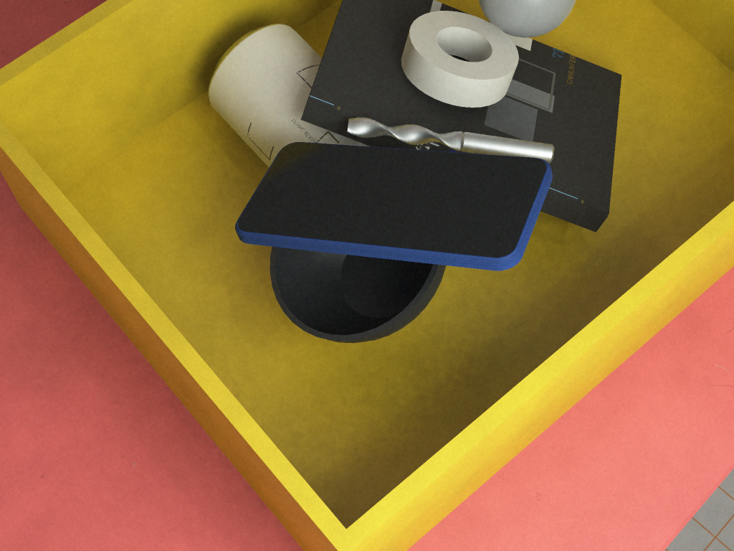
spatial distance the phone near (398, 204) to the surface at (68, 18):
30.9cm.
spatial distance the surface at (267, 2) to the surface at (259, 504):
29.4cm.
spatial distance the surface at (440, 120) to the surface at (236, 72):
11.9cm.
spatial distance the surface at (536, 378) to the surface at (62, 129):
30.4cm.
the phone near (398, 204) camera range:
56.9cm.
